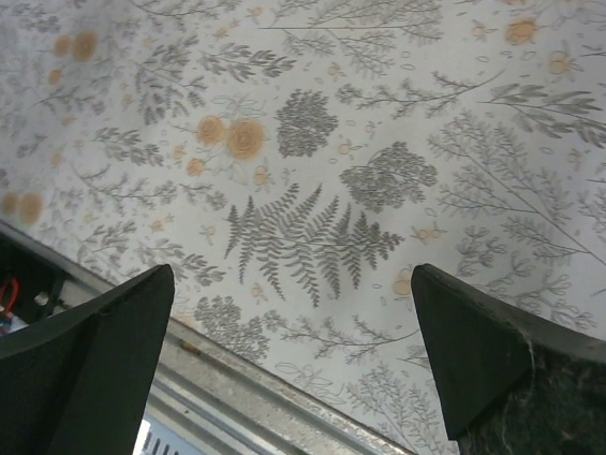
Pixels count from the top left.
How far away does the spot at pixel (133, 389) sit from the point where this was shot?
~113 mm
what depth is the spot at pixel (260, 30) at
~396 mm
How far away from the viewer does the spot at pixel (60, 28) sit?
~504 mm
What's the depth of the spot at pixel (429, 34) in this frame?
~336 mm
